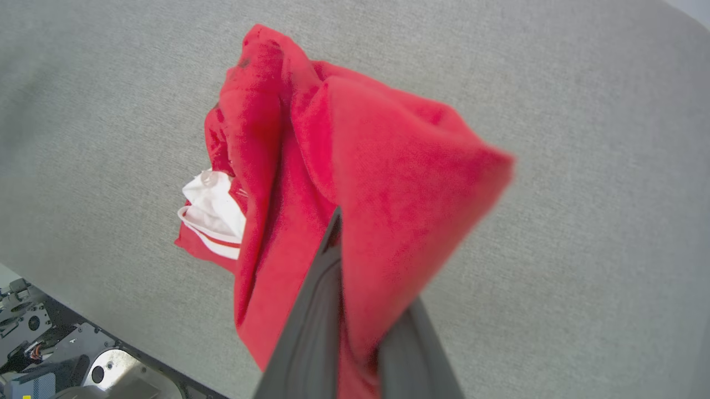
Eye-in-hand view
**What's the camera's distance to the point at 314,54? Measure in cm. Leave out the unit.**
25

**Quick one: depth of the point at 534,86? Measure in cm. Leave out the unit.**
23

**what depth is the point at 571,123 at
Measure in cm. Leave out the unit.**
23

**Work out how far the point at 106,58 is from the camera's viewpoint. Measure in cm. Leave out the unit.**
26

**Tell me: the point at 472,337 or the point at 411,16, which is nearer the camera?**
point at 472,337

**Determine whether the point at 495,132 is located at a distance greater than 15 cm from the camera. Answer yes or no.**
yes

